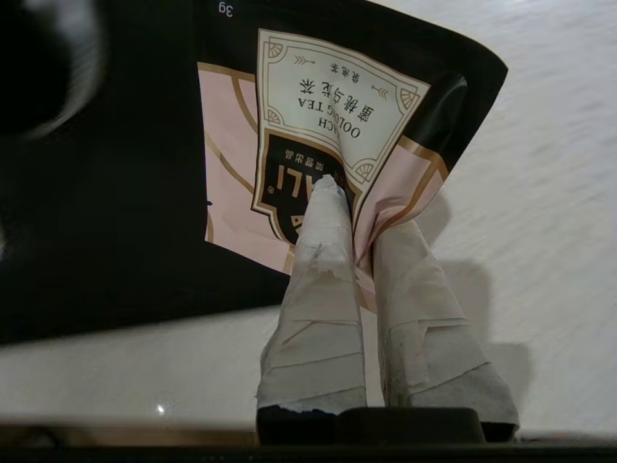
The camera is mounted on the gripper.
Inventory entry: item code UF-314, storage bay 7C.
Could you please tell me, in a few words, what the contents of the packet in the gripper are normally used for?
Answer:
Brewing a tea drink
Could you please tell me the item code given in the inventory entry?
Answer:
The item code is UF-314.
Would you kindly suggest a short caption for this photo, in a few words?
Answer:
Gripper holding a peach oolong tea sachet
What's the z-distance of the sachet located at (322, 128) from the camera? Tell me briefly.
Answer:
4.4 in from the camera.
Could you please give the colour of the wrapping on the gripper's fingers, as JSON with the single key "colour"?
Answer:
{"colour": "white"}
